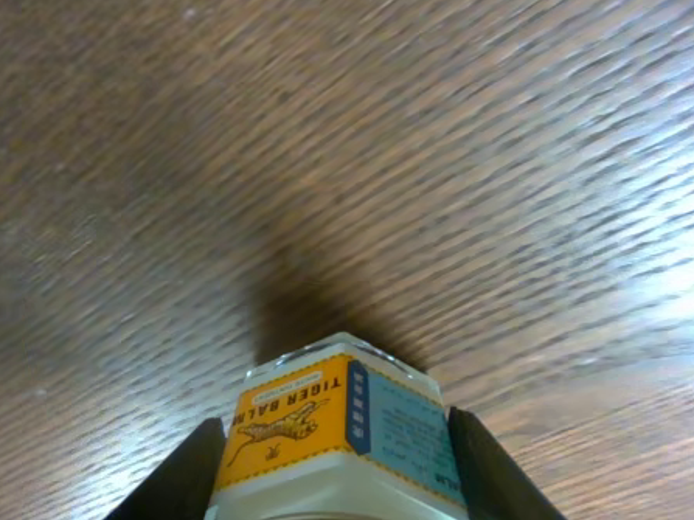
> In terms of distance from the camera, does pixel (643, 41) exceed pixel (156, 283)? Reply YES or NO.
NO.
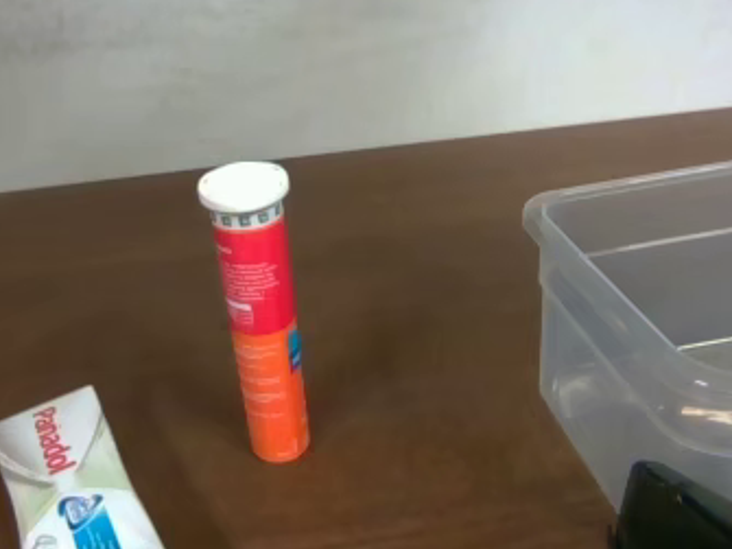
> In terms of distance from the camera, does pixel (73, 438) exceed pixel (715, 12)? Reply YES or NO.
NO.
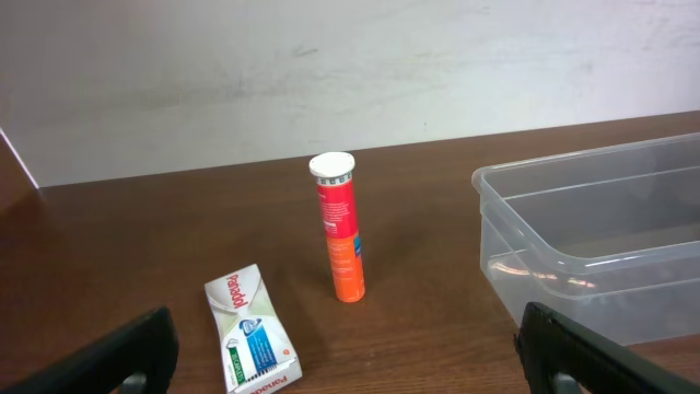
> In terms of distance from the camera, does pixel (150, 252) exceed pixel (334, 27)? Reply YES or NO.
NO.
